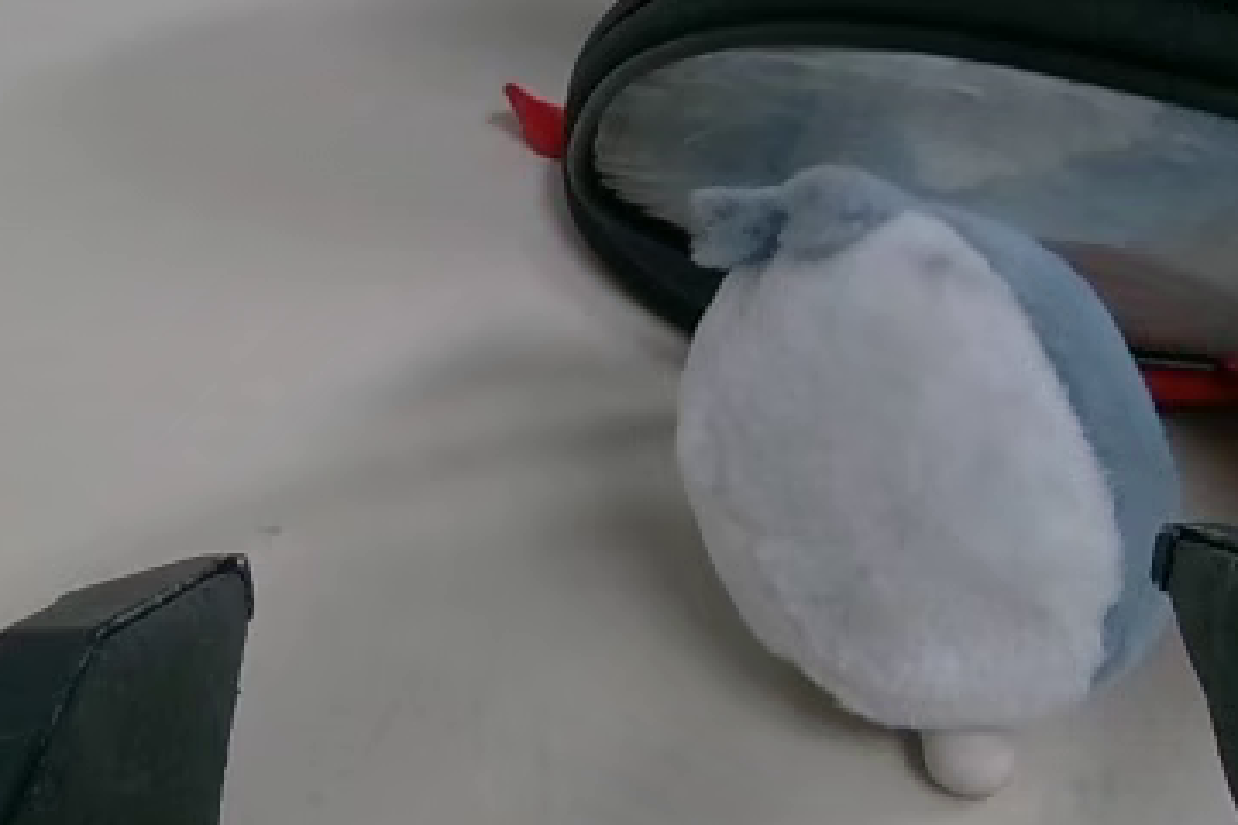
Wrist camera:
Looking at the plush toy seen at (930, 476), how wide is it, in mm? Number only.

79

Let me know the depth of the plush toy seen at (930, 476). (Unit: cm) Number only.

15.9

